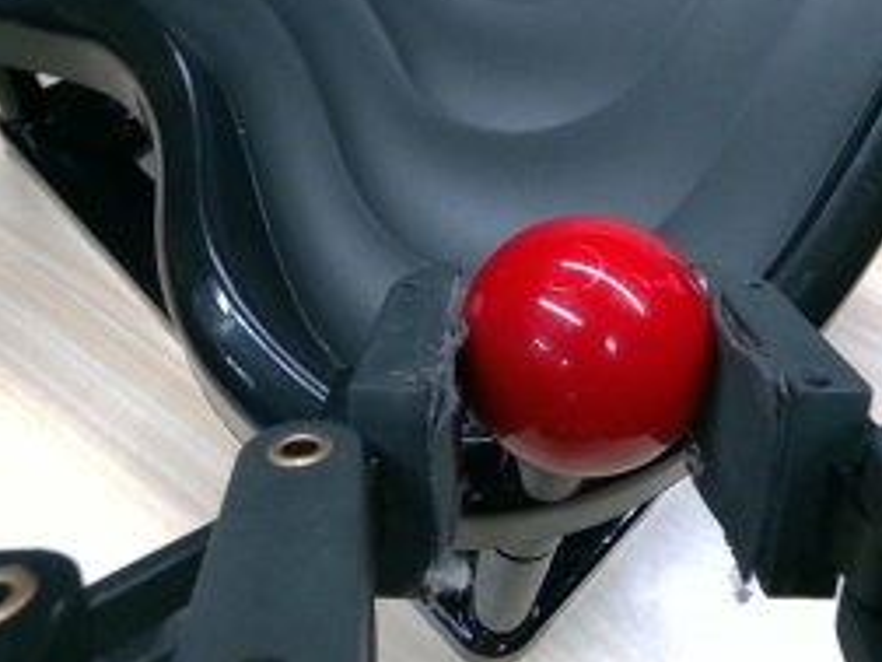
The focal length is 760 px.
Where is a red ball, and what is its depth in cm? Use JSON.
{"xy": [586, 359], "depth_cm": 8.8}
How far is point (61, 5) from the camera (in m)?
0.176
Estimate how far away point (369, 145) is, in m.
0.182
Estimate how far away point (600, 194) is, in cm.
16.8
